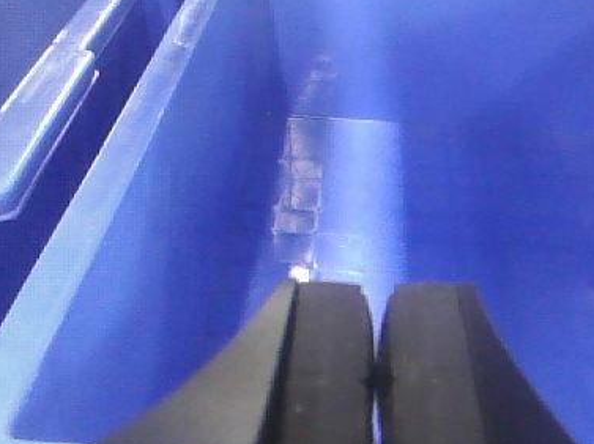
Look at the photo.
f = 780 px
Would you say the surface at (144, 123) or the surface at (556, 93) is farther from the camera?
Answer: surface at (556, 93)
What's the camera's distance to the surface at (129, 252) (centimetres)? Digits only.
Answer: 31.9
How far is the surface at (144, 123) to the surface at (372, 200) (centimetres)? Digits only.
Answer: 24.7
Checking: how far is the surface at (141, 186) from my camera right now (centimetres)? Digits only.
Answer: 32.6
Work out how far the surface at (389, 186) is from the camera's viewpoint. [centimetres] Digits only.
Answer: 56.8
What's the depth of the surface at (246, 402) in this frame (centimetres)? Digits only.
Answer: 8.5
Work out how far the surface at (372, 200) is from the camera's viewpoint. [centimetres] Digits only.
Answer: 55.6
